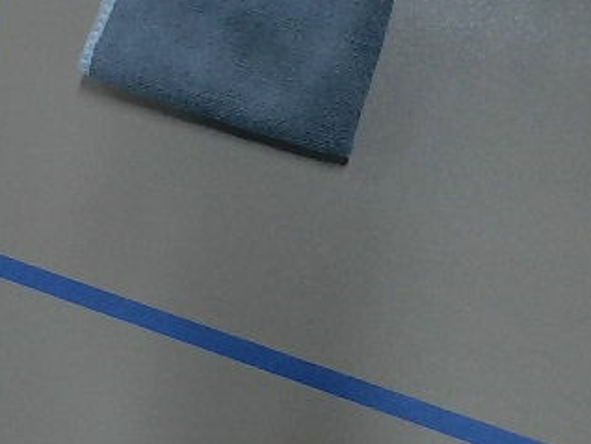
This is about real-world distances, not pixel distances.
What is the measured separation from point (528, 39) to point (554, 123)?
37mm

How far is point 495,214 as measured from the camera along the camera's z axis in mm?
365

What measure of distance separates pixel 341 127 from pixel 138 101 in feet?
0.301

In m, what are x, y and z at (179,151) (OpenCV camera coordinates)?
(-0.051, -0.031, 0.377)

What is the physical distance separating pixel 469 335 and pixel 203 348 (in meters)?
0.112

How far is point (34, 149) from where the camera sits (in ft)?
1.253

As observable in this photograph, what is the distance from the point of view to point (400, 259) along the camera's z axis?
36.7 centimetres

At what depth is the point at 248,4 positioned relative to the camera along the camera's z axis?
0.366 meters

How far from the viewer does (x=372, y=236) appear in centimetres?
36.9

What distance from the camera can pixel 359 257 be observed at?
0.368 metres

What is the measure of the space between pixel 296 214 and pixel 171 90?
76 mm

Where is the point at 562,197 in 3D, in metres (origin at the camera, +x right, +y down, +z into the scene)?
(0.109, -0.010, 0.363)

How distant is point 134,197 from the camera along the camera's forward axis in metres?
0.377

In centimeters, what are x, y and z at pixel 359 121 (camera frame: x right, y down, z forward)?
(2.7, -4.3, 37.1)

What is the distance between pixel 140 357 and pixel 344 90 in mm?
145

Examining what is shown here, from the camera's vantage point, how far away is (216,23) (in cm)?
36.7

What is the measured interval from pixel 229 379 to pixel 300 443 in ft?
0.132

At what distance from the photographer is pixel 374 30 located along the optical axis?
1.169ft
